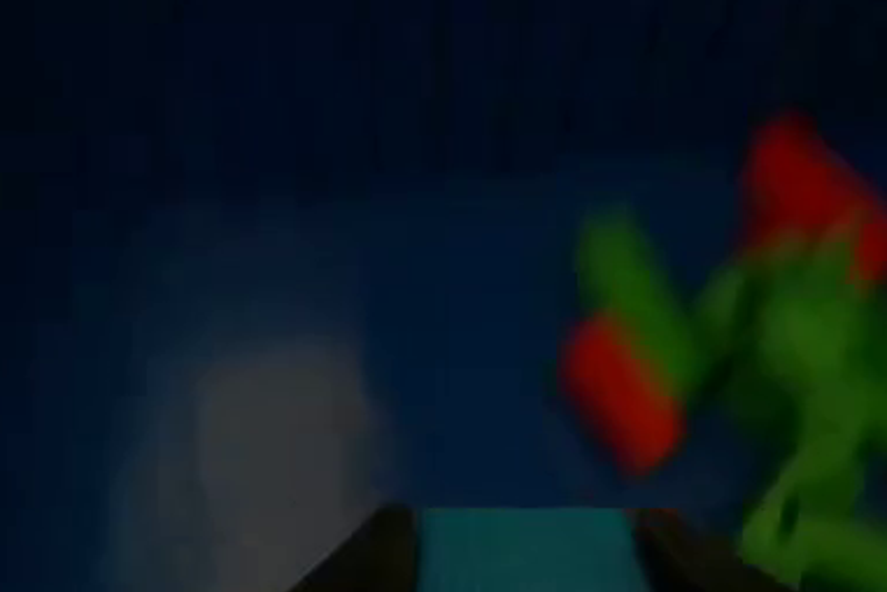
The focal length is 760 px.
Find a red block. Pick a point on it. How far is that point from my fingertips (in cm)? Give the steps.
Where the fingertips would meet: pixel (527, 536), depth ≈ 10.9 cm
Red block: pixel (634, 416), depth ≈ 32.0 cm
Ahead = object depth − fingertip depth = 32.0 − 10.9 = 21.1 cm
Right of the fingertips ≈ 6.6 cm
Down from the fingertips ≈ -1.5 cm
Total distance = √(ahead² + right² + down²) = √(21.1² + 6.6² + (-1.5)²) = 22.2 cm
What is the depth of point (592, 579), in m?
0.087
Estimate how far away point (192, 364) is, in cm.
34.5
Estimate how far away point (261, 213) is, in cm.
38.0
